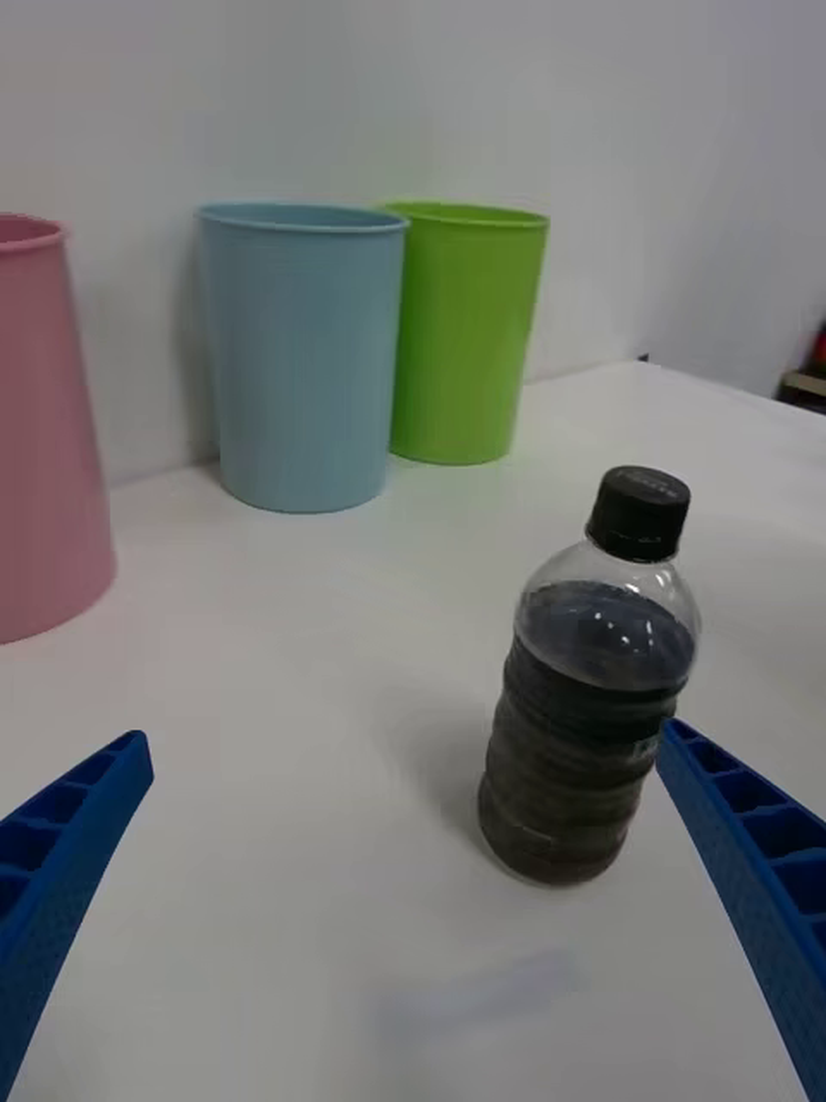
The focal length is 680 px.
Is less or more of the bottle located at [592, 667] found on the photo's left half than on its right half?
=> less
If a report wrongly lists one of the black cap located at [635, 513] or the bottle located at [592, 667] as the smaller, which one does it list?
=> the bottle
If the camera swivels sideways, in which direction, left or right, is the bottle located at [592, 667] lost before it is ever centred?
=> left
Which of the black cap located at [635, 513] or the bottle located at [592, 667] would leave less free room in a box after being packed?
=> the bottle
